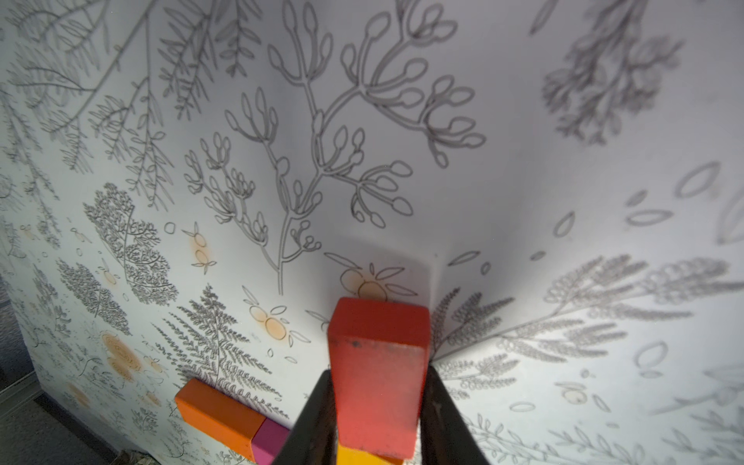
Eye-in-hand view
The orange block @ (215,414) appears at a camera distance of 15.8 cm.
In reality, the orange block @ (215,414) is 2.7 cm wide.
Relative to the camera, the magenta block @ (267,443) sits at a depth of 15.0 cm.
